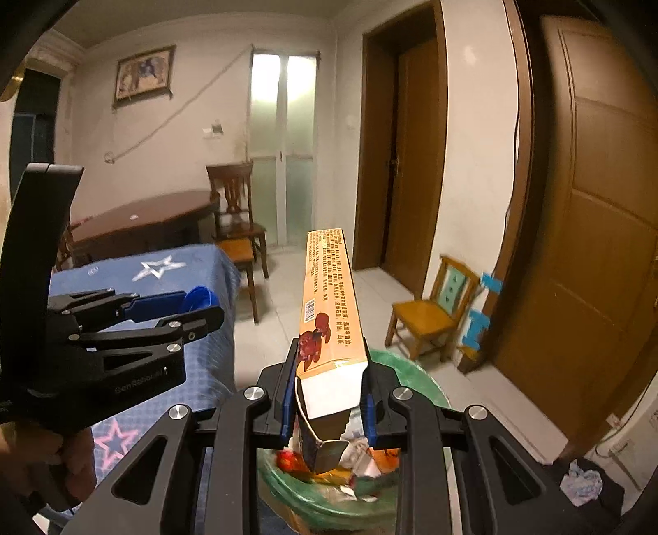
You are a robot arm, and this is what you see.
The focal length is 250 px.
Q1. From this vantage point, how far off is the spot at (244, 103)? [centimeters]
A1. 182.4

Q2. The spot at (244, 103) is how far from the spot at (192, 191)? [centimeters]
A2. 96.2

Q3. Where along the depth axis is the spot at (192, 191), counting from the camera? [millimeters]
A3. 1816

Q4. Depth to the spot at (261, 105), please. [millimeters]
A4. 1940

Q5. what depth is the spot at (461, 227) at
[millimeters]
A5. 1092

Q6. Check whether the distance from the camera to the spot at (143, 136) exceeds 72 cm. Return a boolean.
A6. True

